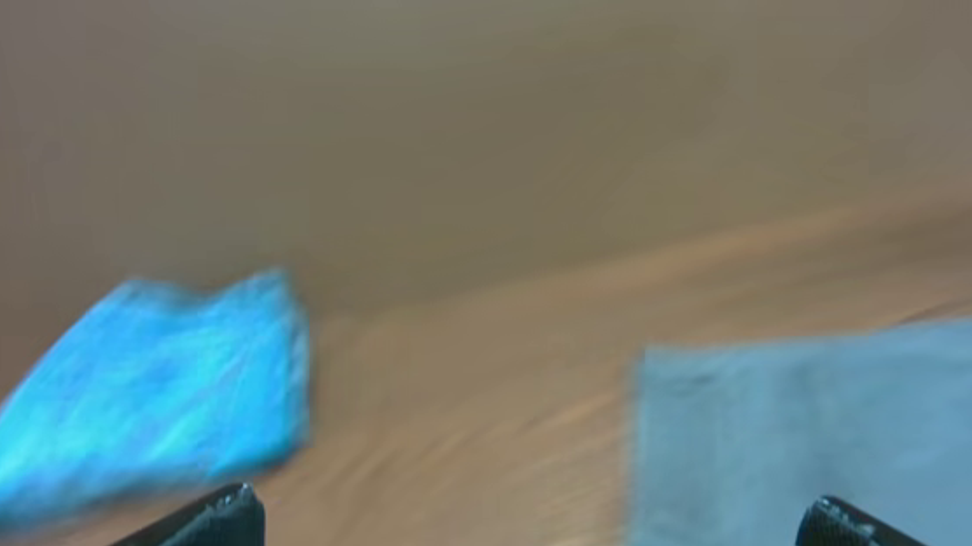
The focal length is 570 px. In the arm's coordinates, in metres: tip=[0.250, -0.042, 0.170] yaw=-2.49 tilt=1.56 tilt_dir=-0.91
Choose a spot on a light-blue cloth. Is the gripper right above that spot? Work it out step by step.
Light-blue cloth: at (158, 405)
Where the gripper would land: below the image
Error right in the image: about -0.306 m
Error up in the image: about 0.276 m
Image right, in the arm's axes = (cos(yaw), sin(yaw)) = (cos(-2.49), sin(-2.49)) = (-0.795, -0.606)
Image up, in the arm's axes = (-sin(yaw), cos(yaw)) = (0.606, -0.795)
Move = error right * image right + error up * image up = -0.306 * (-0.795, -0.606) + 0.276 * (0.606, -0.795) = (0.411, -0.034) m
Goal = tip + move = (0.250, -0.042) + (0.411, -0.034) = (0.661, -0.076) m
Length of the move = sqrt(0.411^2 + (-0.034)^2) = 0.412 m
Lined up (within 0.02 m)? 0.412 >= 0.02, so no
